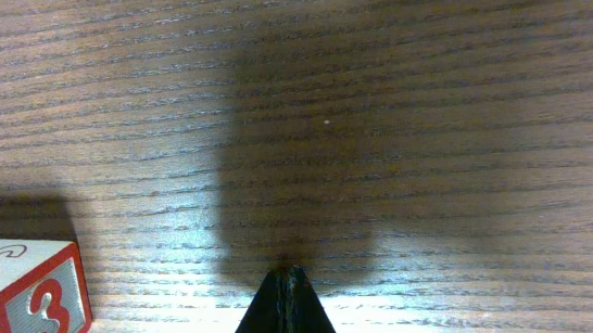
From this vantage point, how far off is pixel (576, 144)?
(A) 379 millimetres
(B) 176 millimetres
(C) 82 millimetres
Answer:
C
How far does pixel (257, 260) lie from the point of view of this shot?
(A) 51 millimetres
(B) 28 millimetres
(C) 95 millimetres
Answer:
C
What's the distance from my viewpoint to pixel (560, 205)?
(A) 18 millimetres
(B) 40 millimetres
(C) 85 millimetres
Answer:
C
